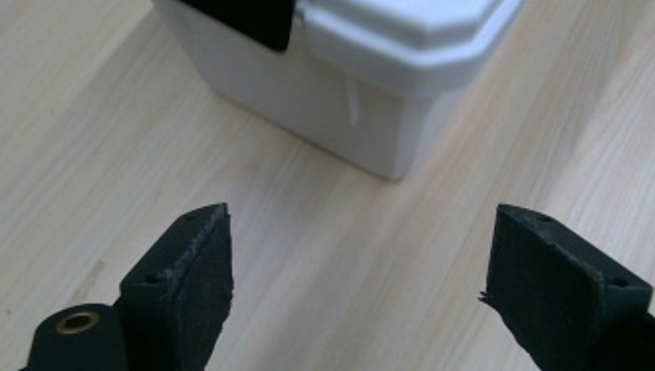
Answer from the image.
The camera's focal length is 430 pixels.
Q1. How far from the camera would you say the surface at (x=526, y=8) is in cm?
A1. 30.2 cm

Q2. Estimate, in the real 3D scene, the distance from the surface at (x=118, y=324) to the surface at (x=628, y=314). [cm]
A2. 8.0 cm

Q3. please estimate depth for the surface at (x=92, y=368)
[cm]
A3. 5.5 cm

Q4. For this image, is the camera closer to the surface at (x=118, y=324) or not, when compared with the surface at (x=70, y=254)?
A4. Yep

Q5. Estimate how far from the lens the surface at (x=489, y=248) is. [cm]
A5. 24.4 cm

